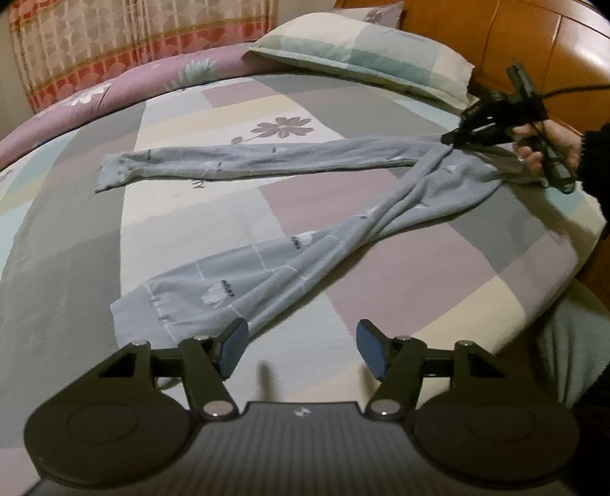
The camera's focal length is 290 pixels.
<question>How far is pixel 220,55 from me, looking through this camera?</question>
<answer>Its depth is about 73cm.</answer>
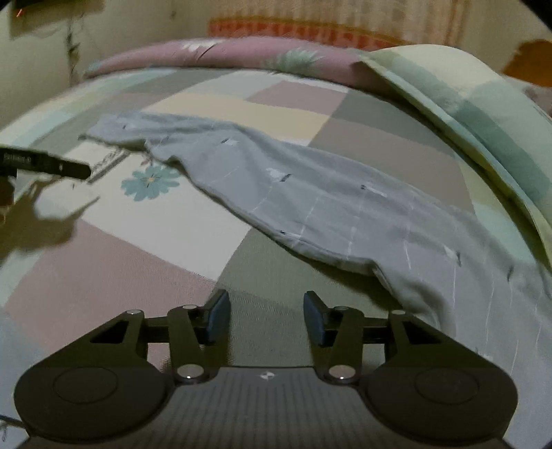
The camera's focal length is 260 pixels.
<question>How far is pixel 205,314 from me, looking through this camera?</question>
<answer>Its depth is about 9cm.</answer>
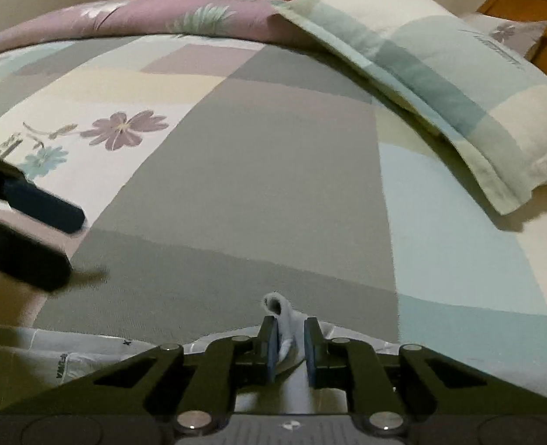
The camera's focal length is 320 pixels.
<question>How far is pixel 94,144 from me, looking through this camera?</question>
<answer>Its depth is about 33cm.</answer>
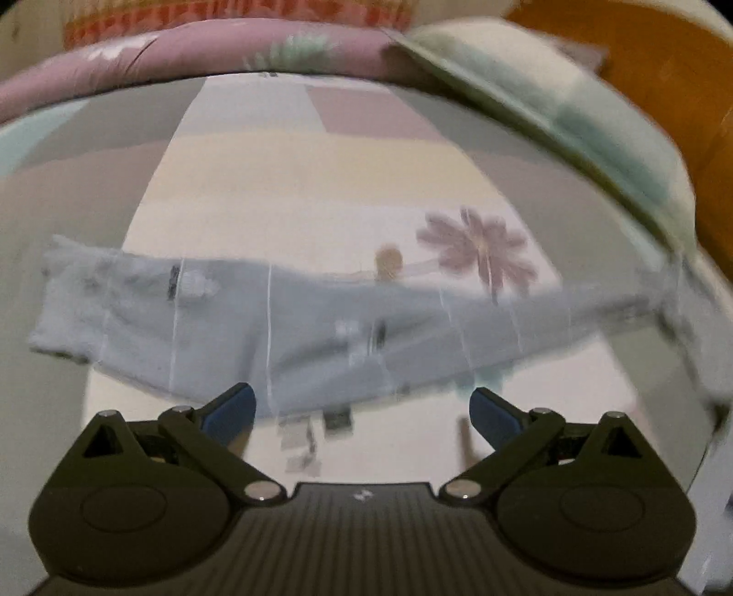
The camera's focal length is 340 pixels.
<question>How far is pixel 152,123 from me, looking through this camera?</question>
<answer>Its depth is about 31cm.</answer>
